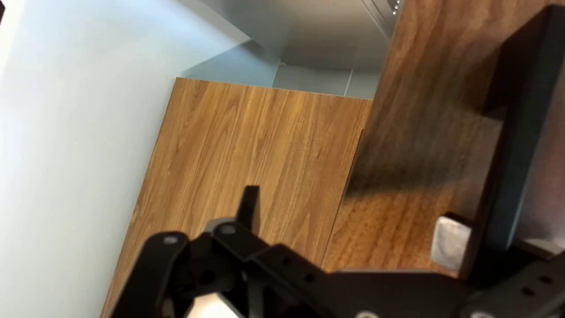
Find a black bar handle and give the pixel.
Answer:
(525, 141)
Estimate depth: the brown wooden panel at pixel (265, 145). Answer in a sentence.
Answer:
I'd estimate 22.5in.
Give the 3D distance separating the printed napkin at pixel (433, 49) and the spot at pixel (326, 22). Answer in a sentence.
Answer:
I don't see the printed napkin anywhere in the frame.
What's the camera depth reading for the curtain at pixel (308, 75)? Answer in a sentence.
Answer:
I can't find the curtain in this picture.
